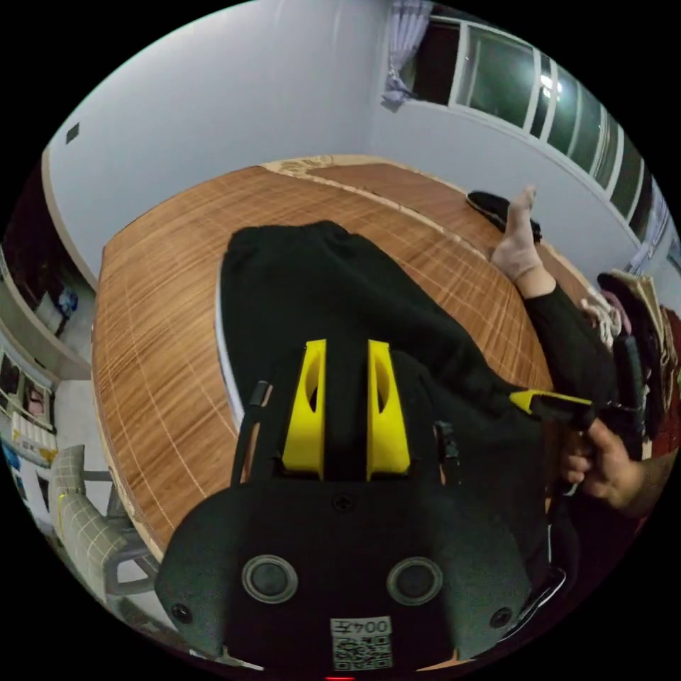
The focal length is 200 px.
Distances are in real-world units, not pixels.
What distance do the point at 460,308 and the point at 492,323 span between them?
8.3 cm

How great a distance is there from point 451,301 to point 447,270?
0.105m

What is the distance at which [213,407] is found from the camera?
0.714 ft

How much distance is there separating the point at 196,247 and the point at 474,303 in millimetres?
664

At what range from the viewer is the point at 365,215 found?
49.5 cm

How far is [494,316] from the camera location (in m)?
0.351

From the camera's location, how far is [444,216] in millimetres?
581

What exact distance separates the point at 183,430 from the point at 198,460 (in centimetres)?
4.6

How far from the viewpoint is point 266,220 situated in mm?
454

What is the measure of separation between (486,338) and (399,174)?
110.8cm

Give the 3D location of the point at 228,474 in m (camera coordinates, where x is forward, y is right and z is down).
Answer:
(0.183, -0.136, 0.150)

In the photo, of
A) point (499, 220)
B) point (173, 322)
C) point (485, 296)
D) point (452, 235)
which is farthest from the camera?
point (499, 220)

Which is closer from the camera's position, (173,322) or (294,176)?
(173,322)

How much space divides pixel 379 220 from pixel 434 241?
16.0 centimetres

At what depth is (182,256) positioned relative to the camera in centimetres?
36.8

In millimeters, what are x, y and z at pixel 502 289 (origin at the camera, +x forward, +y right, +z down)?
(406, 411, -149)

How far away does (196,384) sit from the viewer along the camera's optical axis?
0.751 ft

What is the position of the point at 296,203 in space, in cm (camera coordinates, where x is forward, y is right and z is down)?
(51.6, -14.8, -44.3)

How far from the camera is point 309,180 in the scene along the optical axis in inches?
25.97

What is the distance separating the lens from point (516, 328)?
345 mm

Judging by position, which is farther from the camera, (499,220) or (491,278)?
(499,220)

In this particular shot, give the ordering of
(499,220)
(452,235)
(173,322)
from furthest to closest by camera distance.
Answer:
1. (499,220)
2. (452,235)
3. (173,322)

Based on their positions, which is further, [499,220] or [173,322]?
[499,220]
